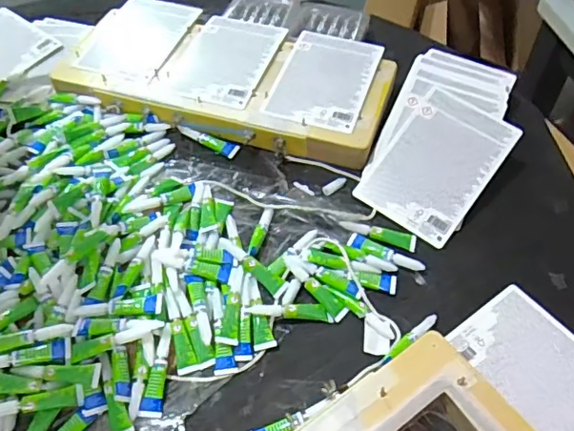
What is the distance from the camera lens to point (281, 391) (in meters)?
0.480

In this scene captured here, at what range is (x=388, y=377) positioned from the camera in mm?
447

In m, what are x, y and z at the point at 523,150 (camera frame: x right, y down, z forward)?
(0.279, -0.077, 0.629)

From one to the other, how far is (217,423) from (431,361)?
0.191 meters

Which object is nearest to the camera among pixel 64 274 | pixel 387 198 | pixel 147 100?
pixel 64 274

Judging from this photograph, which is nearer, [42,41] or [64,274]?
[64,274]

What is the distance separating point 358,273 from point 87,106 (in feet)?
1.367

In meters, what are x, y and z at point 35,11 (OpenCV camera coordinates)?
(-0.391, -0.316, 0.831)

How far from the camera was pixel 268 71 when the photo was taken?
682 millimetres

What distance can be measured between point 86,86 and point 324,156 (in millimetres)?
320

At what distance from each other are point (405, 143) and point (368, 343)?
0.793ft

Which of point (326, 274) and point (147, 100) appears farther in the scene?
point (147, 100)

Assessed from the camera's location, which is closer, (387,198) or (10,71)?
(387,198)

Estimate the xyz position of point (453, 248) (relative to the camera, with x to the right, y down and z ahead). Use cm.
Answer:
(17.6, 3.5, 56.7)

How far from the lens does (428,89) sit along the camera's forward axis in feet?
2.088

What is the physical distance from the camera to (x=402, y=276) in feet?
1.791

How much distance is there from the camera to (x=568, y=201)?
604mm

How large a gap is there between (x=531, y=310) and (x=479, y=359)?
76mm

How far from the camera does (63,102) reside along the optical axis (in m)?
0.701

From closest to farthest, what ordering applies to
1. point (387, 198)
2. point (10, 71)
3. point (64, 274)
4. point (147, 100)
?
point (64, 274), point (387, 198), point (147, 100), point (10, 71)

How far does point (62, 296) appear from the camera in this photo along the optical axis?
510 mm

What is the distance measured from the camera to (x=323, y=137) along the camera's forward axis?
62.0 centimetres

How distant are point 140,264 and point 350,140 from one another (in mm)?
270
